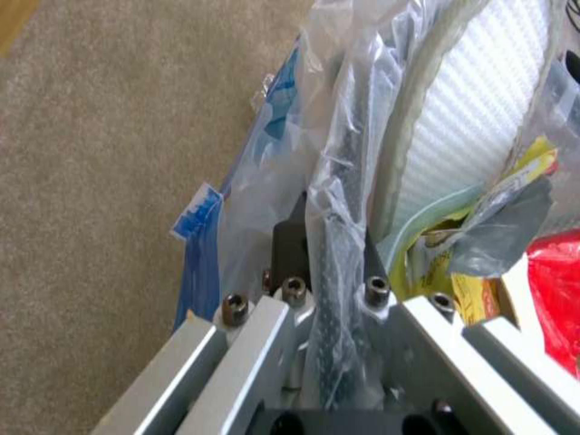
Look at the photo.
Question: Between the spot at (x=411, y=208) and the spot at (x=135, y=125), how far is it? Give it in millimetres.
Answer: Around 423 millimetres

Question: Work out how far the spot at (x=411, y=208) is from the camera's viewpoint. Give it in millimetres.
Answer: Around 140 millimetres

Question: Let me know whether the spot at (x=481, y=43) is farther from the camera than 90 millimetres.
Answer: Yes

Question: I want to know how far the spot at (x=121, y=321) is from the spot at (x=471, y=399). Give it in millimetres.
Answer: Around 408 millimetres

Question: Which one is closer to the lens, the spot at (x=471, y=399) or the spot at (x=431, y=170), in this image?
Answer: The spot at (x=471, y=399)

